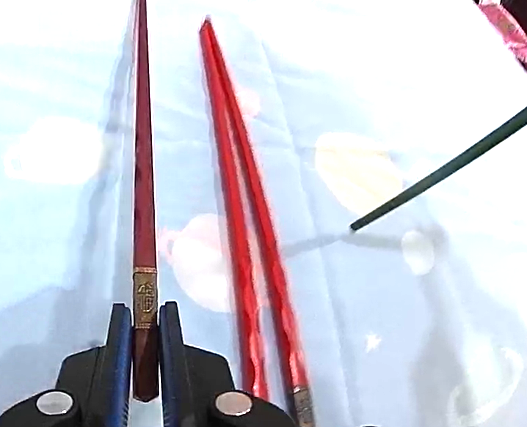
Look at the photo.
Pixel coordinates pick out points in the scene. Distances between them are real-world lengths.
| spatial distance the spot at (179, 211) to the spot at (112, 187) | 1 inch |
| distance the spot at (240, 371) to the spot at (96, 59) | 6 inches |
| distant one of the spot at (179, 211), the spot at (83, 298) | the spot at (179, 211) |
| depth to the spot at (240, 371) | 6 inches |
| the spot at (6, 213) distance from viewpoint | 6 inches |
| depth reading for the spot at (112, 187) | 7 inches |
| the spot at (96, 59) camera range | 8 inches |
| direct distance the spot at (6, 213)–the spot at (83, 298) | 2 inches |
